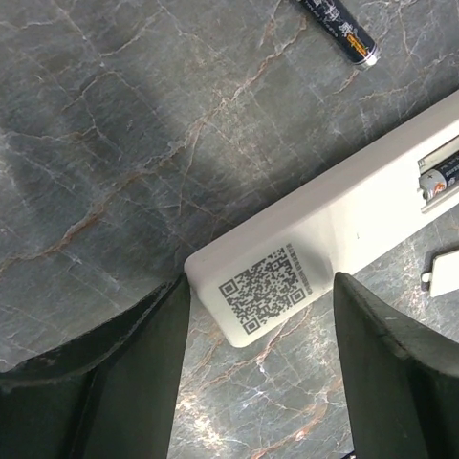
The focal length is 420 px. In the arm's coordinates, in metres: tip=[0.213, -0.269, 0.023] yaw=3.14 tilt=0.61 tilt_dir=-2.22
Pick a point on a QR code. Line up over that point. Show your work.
QR code: at (269, 287)
Spot straight below the gripper: (260, 282)
Error right in the picture ≈ 0.000 m
Error up in the picture ≈ 0.001 m
Picture right, in the arm's axes = (cos(yaw), sin(yaw)) = (cos(3.14), sin(3.14)) = (-1.000, 0.002)
Picture up, in the arm's axes = (-sin(yaw), cos(yaw)) = (-0.002, -1.000)
Move = error right × picture right + error up × picture up = 0.000 × (-1.000, 0.002) + 0.001 × (-0.002, -1.000) = (0.000, -0.001) m
New position = tip + move = (0.213, -0.269) + (0.000, -0.001) = (0.213, -0.270) m
Length of the move = √(0.000² + (-0.001)²) = 0.001 m
Lined up before moving (within 0.02 m)? 0.001 < 0.02, so yes
